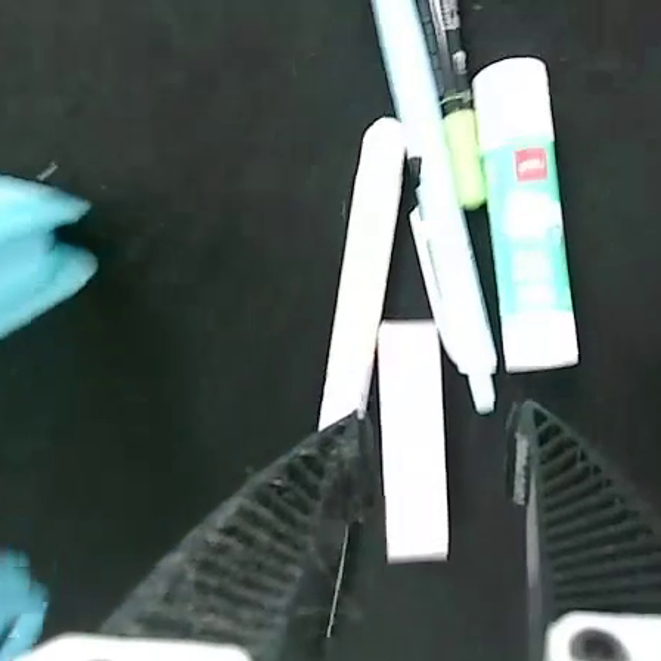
1. Find the true width of the glue stick @ <530, 207>.
2.0 centimeters
2. I'd like the distance from the camera to the white block.
17.9 centimeters
3. Give the 3D distance separating the white block @ <413, 471> and the white stick @ <363, 272>.
5.8 centimeters
